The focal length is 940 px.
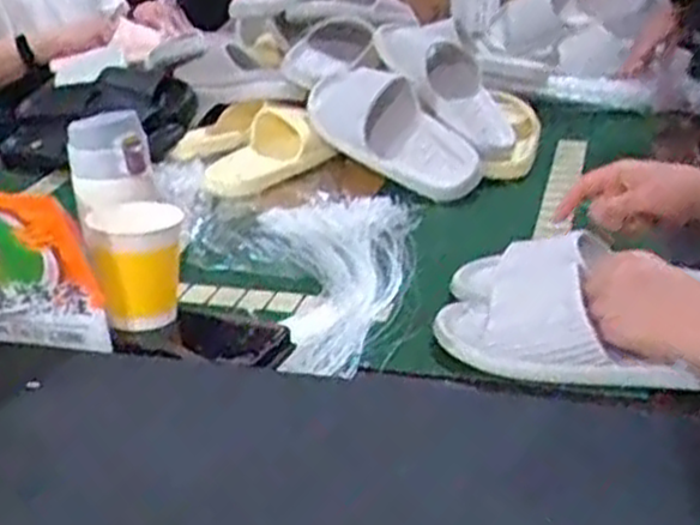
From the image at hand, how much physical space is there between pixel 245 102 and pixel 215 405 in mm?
890

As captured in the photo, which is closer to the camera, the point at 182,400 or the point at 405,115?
the point at 182,400

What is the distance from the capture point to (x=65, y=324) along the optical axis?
694 mm

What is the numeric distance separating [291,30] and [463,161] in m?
0.62

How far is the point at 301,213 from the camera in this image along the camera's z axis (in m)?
1.18

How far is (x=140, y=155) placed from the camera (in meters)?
0.77

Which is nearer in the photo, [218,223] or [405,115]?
[218,223]

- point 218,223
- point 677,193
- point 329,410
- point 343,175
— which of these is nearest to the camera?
point 329,410

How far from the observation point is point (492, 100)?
1.40 m

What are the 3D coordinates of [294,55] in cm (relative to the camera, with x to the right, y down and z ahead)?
(-9.1, -33.7, 153.9)

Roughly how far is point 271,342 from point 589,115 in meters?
1.04

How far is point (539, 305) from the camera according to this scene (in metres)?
0.83

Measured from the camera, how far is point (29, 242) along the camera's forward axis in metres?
0.65

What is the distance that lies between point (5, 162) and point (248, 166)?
1.439ft

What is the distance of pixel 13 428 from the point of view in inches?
23.23

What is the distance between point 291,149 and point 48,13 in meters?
1.03

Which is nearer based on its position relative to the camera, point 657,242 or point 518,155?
point 657,242

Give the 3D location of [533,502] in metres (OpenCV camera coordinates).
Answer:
(0.098, 0.128, 0.507)

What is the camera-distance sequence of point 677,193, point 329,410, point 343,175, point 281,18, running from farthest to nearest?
point 281,18, point 343,175, point 677,193, point 329,410

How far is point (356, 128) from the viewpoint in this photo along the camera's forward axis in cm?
128.6

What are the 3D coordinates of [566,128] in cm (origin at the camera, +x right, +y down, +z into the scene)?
(38.2, -23.6, 167.9)

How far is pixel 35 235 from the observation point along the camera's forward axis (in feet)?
2.11

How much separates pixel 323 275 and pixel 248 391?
15.57 inches
